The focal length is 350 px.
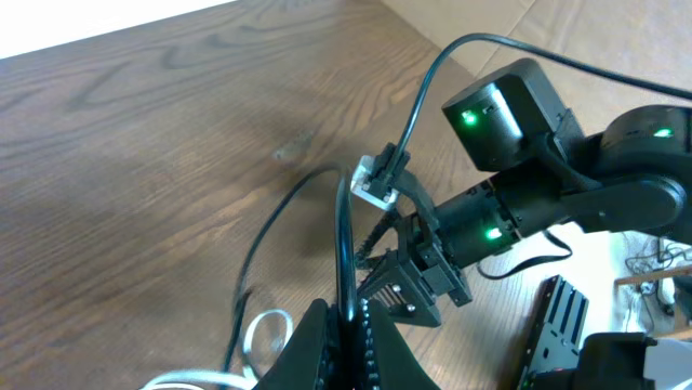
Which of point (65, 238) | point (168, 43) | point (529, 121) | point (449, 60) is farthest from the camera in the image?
point (449, 60)

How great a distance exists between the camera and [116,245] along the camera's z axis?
0.365 meters

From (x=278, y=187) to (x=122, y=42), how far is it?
1.043ft

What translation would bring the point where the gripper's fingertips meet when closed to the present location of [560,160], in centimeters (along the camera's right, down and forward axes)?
(13.7, -5.6, 12.8)

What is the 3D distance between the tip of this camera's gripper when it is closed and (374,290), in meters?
0.185

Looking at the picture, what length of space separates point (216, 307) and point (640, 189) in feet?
1.217

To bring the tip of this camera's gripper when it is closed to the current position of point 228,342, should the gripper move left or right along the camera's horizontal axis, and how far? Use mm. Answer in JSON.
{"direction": "left", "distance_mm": 122}

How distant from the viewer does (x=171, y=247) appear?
0.384 m

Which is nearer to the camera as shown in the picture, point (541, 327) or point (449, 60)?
point (541, 327)

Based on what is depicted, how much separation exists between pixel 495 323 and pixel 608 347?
15.5 cm

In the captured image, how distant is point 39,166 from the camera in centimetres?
37.8

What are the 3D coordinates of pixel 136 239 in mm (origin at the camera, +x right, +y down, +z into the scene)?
(-228, 48, 375)

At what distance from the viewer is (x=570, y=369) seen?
1.261ft

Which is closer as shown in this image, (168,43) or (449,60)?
(168,43)

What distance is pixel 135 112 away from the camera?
455mm

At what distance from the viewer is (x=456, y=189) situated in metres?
0.596

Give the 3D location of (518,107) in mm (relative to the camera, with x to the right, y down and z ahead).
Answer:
(112, -58, 231)

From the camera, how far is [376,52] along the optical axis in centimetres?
73.0

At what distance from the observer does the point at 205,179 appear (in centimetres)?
44.2

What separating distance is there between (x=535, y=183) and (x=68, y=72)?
556 mm

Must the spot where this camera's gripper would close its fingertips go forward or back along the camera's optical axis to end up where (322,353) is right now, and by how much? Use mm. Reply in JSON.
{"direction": "back", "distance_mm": 26}

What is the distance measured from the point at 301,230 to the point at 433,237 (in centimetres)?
22.7

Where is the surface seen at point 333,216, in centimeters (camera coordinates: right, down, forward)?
(-2.1, 2.8, 48.0)

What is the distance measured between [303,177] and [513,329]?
0.362m

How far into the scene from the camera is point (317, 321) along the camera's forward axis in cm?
7.9

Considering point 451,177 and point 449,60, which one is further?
point 449,60

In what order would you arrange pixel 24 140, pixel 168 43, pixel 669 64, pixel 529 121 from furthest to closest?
pixel 669 64 > pixel 168 43 > pixel 24 140 > pixel 529 121
